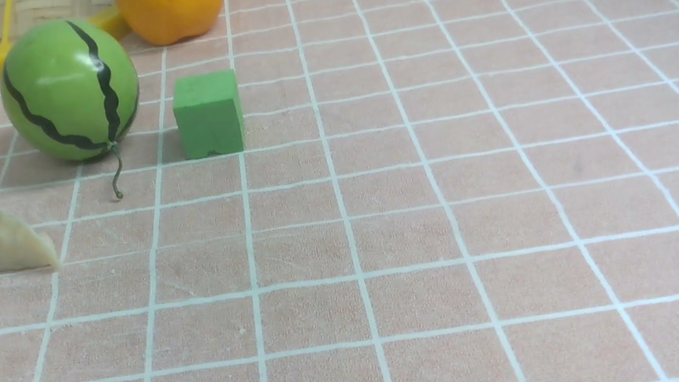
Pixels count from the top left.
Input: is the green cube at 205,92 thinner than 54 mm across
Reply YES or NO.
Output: YES
